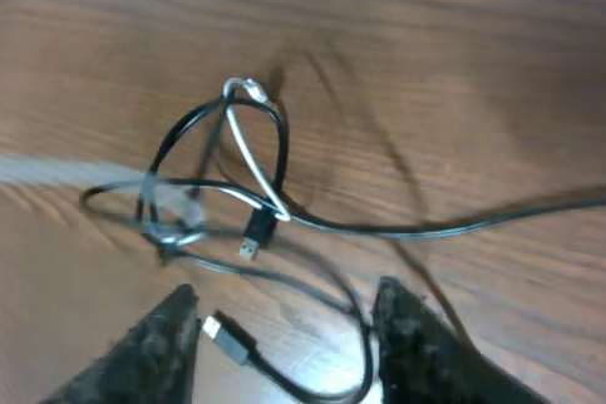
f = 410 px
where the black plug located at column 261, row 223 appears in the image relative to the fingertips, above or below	above
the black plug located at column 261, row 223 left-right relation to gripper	left
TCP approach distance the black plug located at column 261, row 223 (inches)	6.7
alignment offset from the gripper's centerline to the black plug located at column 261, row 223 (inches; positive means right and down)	(-0.4, 3.0)
